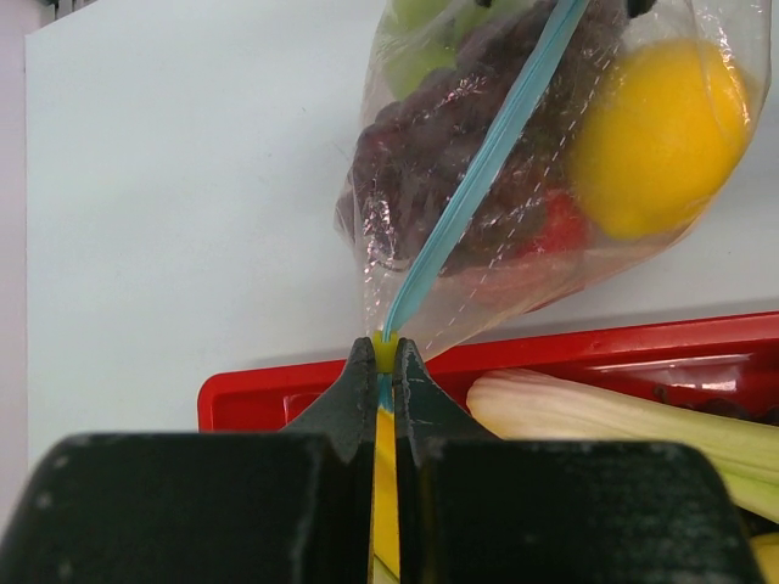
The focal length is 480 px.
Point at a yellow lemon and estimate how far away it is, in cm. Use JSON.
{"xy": [661, 140], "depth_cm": 17.9}
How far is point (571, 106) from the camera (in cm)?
18.2
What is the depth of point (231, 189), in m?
0.423
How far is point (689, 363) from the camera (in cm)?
28.1
